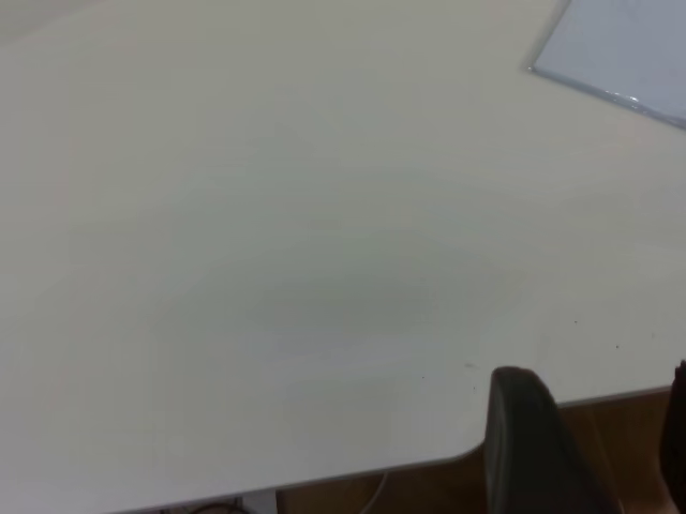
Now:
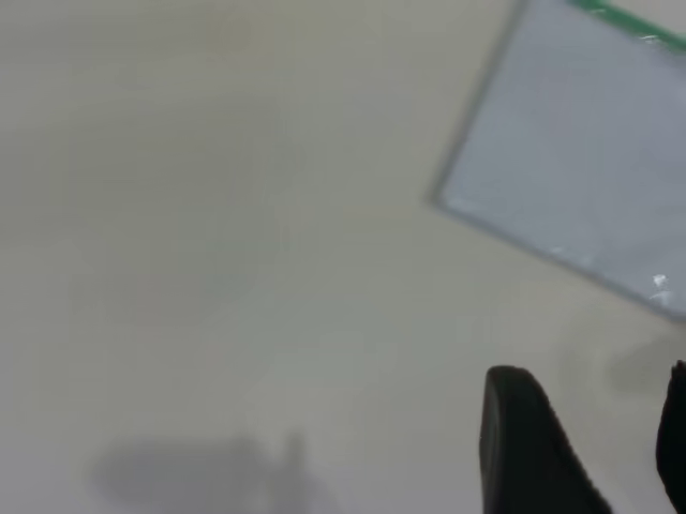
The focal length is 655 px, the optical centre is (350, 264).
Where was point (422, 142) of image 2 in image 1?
[522, 24]
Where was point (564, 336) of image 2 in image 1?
[651, 170]
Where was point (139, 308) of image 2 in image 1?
[285, 140]
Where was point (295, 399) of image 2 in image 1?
[400, 207]
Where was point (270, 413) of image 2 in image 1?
[380, 216]
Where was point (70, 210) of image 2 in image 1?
[241, 75]
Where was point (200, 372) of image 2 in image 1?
[327, 184]
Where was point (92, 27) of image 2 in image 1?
out of view
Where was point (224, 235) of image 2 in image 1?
[352, 91]
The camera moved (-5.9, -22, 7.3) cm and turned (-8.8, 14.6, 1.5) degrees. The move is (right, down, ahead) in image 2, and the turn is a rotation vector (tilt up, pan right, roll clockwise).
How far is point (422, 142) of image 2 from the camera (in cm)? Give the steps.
Same point in image 1: (522, 24)
Lens distortion: small
With the camera's turn undone = (522, 24) rotated by (8.8, -14.6, -1.5) degrees = (349, -90)
Disparity in y = -90 - 142 = -232 px
Pixels from centre = -90 - 264 = -354 px
Depth = (focal length × move down - pixels from centre × move ahead) / disparity = (655 × (-22) - (-354) × 7.3) / (-232) = (-14410 - (-2584.2)) / (-232) = -11825.8 / (-232) = 51.0 cm
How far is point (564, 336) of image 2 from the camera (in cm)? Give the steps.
Same point in image 1: (651, 170)
Lens distortion: small
With the camera's turn undone = (651, 170) rotated by (8.8, -14.6, -1.5) degrees = (469, 70)
Disparity in y = 70 - 336 = -266 px
Pixels from centre = 70 - 264 = -194 px
Depth = (focal length × move down - pixels from centre × move ahead) / disparity = (655 × (-22) - (-194) × 7.3) / (-266) = (-14410 - (-1416.2)) / (-266) = -12993.8 / (-266) = 48.8 cm
